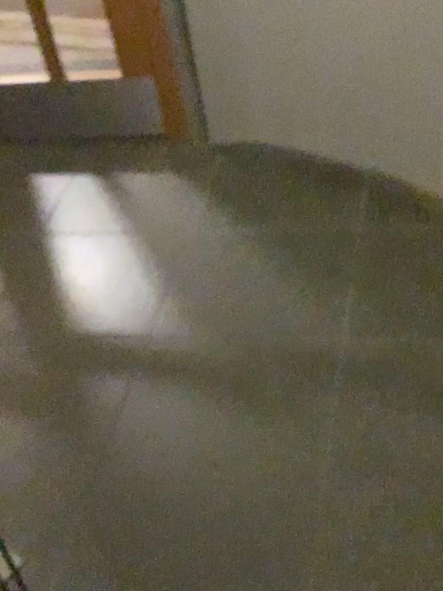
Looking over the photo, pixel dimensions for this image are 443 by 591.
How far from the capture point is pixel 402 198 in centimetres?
383

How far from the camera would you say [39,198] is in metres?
4.32

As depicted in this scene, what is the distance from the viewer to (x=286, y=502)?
2732mm

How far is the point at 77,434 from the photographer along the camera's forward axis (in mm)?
3086

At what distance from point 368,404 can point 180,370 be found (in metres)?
0.68

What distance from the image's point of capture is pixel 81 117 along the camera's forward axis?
15.2ft

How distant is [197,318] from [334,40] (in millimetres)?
1268

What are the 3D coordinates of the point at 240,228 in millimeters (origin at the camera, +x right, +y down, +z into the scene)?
(78, -278, 3866)

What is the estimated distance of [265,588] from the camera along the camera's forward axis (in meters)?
2.51

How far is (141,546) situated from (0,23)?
2790 millimetres

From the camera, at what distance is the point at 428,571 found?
96.8 inches

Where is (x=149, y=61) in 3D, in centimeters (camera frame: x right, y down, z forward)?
(-33, -109, 434)

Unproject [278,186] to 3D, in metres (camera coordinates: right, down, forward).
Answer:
(0.25, -0.48, 4.07)

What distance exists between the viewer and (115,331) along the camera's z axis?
3.47 m

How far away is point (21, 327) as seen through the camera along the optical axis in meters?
3.59
